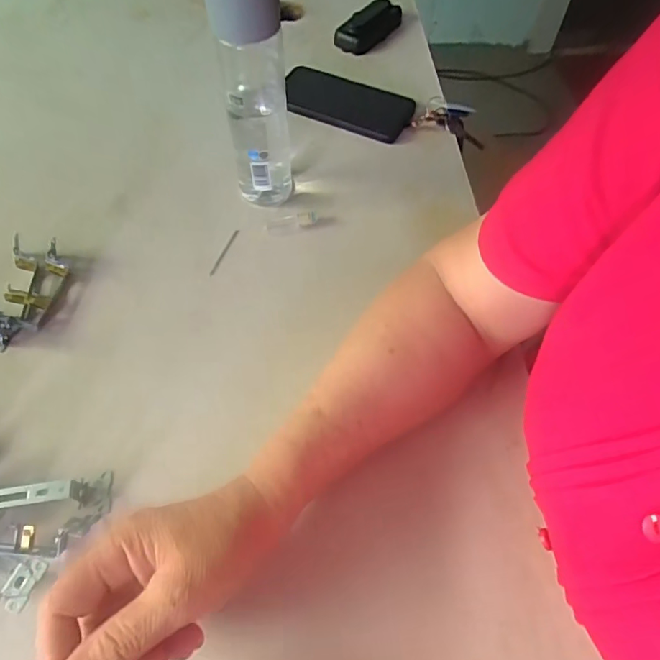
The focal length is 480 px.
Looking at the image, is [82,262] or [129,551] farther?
[82,262]

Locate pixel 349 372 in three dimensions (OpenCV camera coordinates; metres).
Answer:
(0.013, 0.029, 0.324)

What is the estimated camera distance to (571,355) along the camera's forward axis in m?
0.255

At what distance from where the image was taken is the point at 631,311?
226mm

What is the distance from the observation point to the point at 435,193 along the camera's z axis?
0.529 m

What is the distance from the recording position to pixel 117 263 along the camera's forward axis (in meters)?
0.482

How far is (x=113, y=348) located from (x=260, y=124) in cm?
23.6

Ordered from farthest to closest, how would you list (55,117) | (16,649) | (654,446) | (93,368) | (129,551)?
(55,117), (93,368), (16,649), (129,551), (654,446)

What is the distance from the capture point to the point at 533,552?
33.5 centimetres

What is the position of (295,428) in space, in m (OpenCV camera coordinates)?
(-0.023, 0.063, 0.302)

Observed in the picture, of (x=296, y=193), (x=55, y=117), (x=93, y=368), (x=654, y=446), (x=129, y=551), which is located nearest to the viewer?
(x=654, y=446)

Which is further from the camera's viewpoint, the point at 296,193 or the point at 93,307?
the point at 296,193

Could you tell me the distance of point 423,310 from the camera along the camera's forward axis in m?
0.350

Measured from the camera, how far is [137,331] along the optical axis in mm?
434

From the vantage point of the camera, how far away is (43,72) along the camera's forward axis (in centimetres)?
64.4

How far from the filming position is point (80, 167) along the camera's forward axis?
658mm

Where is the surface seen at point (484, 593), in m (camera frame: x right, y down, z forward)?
(0.104, 0.179, 0.320)

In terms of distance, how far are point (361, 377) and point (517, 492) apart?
15.5 cm

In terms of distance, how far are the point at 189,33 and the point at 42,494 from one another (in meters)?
0.713

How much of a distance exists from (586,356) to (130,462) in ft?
1.064

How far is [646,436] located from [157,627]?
0.248 m

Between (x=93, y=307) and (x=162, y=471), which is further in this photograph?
(x=93, y=307)

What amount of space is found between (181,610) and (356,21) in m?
0.739
